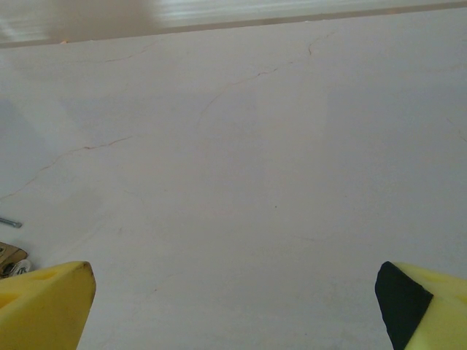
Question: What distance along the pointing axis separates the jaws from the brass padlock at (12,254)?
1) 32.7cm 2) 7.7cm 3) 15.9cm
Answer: 2) 7.7cm

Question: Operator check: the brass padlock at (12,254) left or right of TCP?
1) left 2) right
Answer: 1) left

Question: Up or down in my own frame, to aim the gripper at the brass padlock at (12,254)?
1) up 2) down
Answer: 2) down

